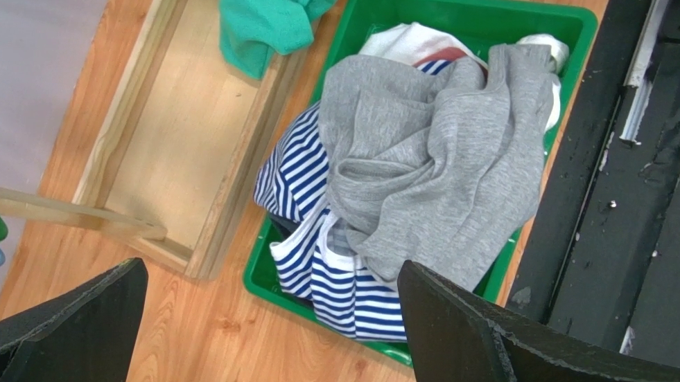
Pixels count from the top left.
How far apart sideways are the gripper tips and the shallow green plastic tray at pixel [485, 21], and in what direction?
8.6 in to the right
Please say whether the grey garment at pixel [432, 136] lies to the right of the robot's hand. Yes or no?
yes
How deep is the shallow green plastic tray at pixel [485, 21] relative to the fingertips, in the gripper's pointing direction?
about 14.9 in
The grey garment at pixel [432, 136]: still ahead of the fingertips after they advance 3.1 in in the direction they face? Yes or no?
yes
